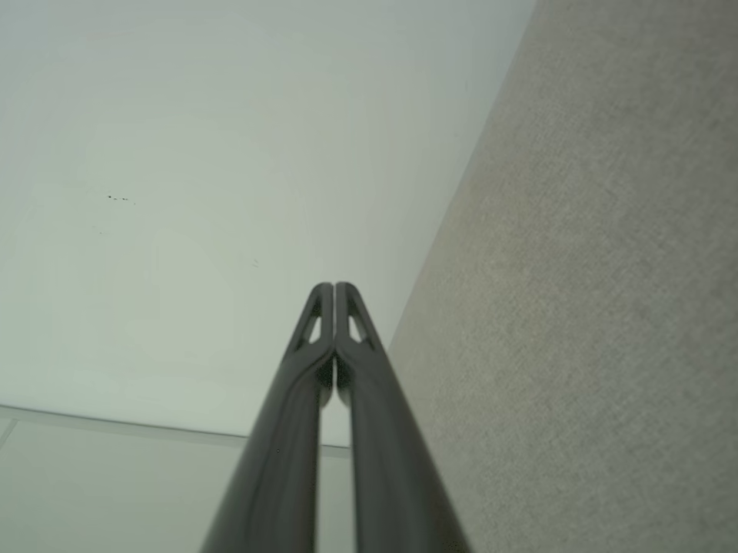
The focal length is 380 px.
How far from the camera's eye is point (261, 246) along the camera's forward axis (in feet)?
2.290

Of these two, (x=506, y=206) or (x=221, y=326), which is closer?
(x=506, y=206)

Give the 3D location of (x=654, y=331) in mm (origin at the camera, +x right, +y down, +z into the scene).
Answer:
(122, 24, 171)

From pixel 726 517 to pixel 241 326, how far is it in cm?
79.8

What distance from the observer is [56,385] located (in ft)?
3.059

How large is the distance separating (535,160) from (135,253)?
2.366 feet

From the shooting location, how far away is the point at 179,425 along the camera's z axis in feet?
3.427

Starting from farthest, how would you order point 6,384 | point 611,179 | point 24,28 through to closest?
point 6,384
point 24,28
point 611,179

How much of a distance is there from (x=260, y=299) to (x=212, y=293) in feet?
0.331

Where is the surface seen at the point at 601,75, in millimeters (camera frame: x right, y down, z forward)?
(134, -116, 224)

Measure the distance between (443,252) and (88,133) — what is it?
599 millimetres

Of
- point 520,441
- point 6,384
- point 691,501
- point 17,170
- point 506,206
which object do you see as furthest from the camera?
point 6,384

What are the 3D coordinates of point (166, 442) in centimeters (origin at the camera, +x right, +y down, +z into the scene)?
(-53.9, 44.4, 94.7)

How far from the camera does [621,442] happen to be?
17.7 cm

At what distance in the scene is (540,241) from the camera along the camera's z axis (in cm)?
25.3

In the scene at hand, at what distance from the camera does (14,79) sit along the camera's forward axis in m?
0.510

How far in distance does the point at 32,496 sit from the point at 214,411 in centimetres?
42.4

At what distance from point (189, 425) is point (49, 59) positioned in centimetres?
94.0

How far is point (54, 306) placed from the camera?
77.1 centimetres

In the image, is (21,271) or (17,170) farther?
(21,271)

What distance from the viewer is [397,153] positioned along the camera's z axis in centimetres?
60.4

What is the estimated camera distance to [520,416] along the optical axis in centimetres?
24.2

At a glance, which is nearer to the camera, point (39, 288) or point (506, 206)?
point (506, 206)
